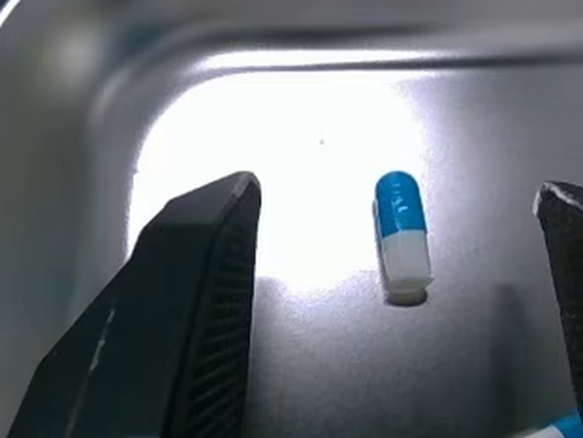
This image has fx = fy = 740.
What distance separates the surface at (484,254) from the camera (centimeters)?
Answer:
12 centimeters
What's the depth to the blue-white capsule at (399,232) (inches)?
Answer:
5 inches
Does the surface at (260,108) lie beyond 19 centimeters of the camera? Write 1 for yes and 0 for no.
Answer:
0
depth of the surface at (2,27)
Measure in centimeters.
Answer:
12 centimeters
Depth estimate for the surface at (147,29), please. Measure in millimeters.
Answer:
129 millimeters
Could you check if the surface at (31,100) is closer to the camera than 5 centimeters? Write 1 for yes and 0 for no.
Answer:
0
